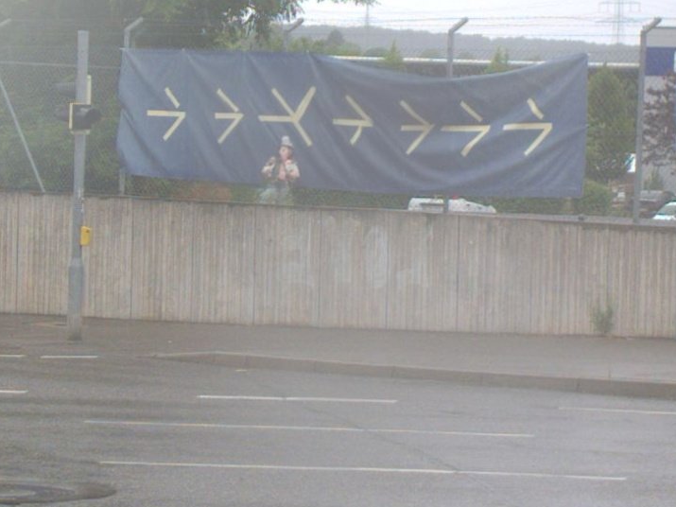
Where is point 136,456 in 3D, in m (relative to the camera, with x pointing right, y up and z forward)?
(-1.19, -1.18, 19.05)

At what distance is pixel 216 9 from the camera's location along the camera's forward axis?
42789mm

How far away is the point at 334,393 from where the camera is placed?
2535 cm

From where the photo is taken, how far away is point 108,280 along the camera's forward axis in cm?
3445

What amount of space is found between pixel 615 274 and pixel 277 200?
4.83 metres

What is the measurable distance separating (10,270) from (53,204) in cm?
108

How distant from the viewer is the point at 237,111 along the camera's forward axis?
123 ft

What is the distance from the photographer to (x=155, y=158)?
38.2 meters

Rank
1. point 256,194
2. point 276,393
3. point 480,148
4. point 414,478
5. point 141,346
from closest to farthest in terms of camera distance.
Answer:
point 414,478 < point 276,393 < point 141,346 < point 480,148 < point 256,194

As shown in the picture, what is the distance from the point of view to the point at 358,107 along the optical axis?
3610cm

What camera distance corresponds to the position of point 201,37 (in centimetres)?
4320

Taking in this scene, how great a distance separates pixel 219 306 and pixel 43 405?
542 inches

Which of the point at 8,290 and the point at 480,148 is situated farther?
the point at 8,290

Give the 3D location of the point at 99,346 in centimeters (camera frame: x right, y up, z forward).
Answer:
(-239, -93, 3253)

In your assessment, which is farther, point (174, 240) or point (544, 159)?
point (174, 240)

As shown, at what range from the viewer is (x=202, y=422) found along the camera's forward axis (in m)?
22.4

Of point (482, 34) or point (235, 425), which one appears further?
point (482, 34)

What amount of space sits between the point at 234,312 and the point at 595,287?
5260 millimetres

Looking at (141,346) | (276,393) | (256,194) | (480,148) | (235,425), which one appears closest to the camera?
(235,425)

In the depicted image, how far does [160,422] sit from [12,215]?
698 inches

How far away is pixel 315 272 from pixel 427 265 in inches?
65.9

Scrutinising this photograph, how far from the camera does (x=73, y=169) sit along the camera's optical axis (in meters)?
42.0

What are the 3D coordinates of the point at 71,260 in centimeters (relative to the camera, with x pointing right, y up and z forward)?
(-322, -9, 3906)
